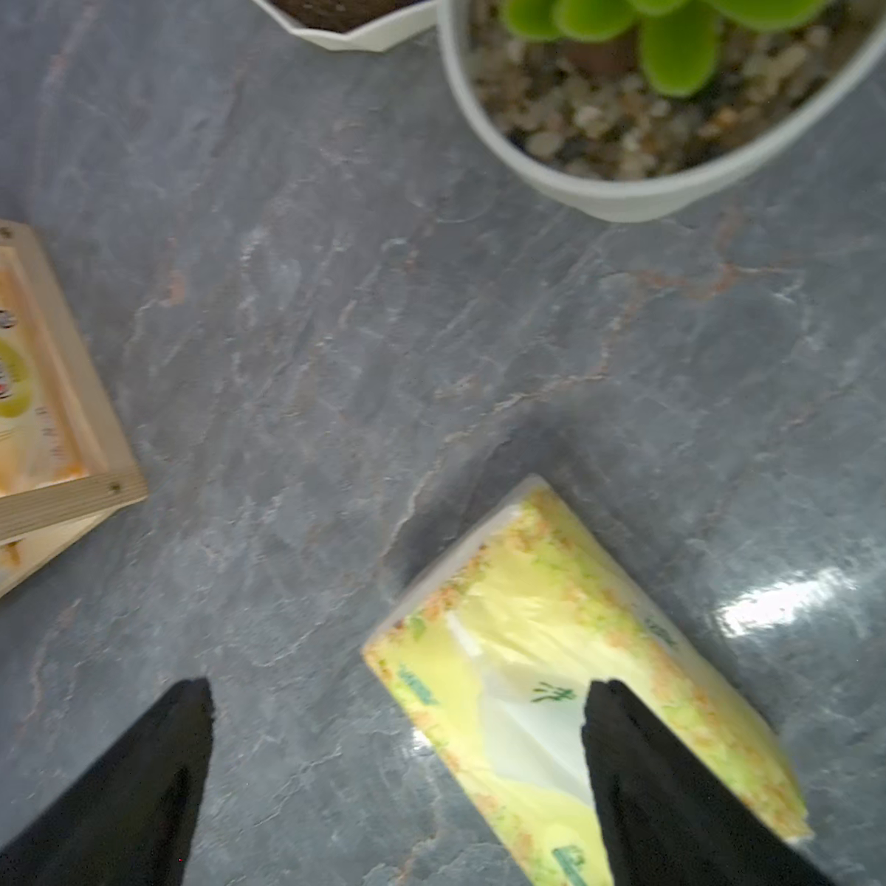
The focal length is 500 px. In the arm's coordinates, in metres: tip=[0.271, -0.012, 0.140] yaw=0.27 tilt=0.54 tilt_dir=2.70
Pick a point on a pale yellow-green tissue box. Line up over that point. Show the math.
Pale yellow-green tissue box: at (524, 616)
Spot straight below the gripper: (494, 562)
Gap right in the picture ~ 0.011 m
Gap up in the picture ~ -0.016 m
Picture right, in the arm's axes = (cos(yaw), sin(yaw)) = (cos(0.27), sin(0.27)) = (0.964, 0.267)
Picture up, in the arm's axes = (-sin(yaw), cos(yaw)) = (-0.267, 0.964)
Move = gap right * picture right + gap up * picture up = 0.011 * (0.964, 0.267) + (-0.016) * (-0.267, 0.964) = (0.015, -0.012) m
Target = tip + move = (0.271, -0.012) + (0.015, -0.012) = (0.286, -0.024) m
Distance to move = sqrt(0.015**2 + (-0.012)**2) = 0.019 m
Lined up before the move (within 0.02 m)? 0.019 < 0.02, so yes
